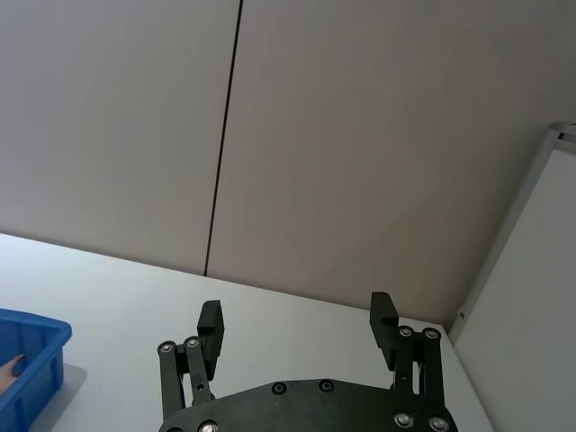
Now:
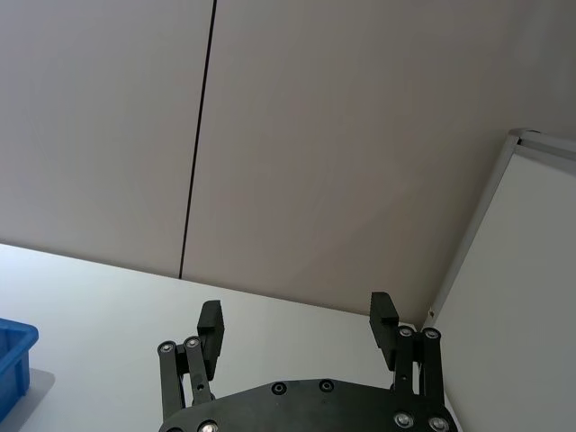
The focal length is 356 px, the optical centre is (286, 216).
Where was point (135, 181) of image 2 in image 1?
[161, 178]
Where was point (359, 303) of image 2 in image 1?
hidden
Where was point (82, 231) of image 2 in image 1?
[109, 228]
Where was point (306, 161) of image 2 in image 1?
[333, 158]
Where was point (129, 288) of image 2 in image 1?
[155, 285]
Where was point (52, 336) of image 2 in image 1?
[83, 331]
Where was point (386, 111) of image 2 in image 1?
[417, 105]
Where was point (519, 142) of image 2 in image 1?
[561, 137]
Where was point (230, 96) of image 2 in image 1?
[257, 92]
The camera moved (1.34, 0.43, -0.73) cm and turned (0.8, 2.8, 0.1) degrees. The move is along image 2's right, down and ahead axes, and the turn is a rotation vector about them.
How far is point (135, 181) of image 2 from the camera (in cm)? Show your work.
In image 1: (161, 178)
Lens distortion: small
Without the rotation = (161, 178) rotated by (-0.8, -2.8, -0.1) degrees = (141, 183)
Shift in x = 141 − 135 = 6 px, too small to triangulate
Depth by eye ≈ 55.0 cm
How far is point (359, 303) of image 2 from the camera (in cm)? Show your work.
In image 1: hidden, so can't triangulate
Depth by eye ≈ 62.1 cm
